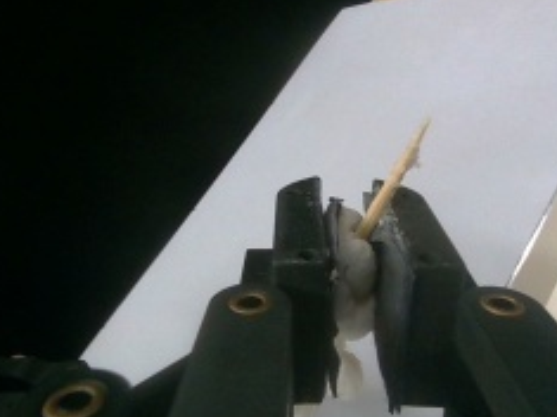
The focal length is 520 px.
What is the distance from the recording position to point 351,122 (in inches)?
14.86

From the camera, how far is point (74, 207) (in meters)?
0.885

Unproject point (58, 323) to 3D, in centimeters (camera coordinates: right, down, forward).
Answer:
(-37.8, 19.8, 90.2)

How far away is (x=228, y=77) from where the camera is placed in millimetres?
976

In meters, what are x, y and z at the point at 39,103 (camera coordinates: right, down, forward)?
(-0.387, -0.172, 0.842)

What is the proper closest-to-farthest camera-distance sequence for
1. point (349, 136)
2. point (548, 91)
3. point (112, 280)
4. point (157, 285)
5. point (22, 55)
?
point (548, 91), point (349, 136), point (157, 285), point (22, 55), point (112, 280)

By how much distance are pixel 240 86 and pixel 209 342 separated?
96.0 cm

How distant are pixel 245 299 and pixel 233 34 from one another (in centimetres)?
96.6

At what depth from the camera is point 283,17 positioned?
1023 millimetres

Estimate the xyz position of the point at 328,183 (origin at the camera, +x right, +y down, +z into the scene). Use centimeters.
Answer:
(3.4, -1.7, 35.1)

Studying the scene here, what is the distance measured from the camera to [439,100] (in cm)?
32.1

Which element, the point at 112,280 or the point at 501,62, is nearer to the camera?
the point at 501,62

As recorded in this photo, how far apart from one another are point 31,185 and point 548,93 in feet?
2.638

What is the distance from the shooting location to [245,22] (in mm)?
983

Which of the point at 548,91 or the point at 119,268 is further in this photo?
the point at 119,268

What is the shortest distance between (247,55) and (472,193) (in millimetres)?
801

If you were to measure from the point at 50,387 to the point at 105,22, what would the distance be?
918 millimetres

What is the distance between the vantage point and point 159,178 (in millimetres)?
943

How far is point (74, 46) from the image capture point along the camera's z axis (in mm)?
854

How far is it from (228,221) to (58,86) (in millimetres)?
581

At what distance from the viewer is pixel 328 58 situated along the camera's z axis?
0.468 m

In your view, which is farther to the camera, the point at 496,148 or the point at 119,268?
the point at 119,268

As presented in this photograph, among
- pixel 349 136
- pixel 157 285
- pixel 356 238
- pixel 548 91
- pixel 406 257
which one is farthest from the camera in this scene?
pixel 157 285
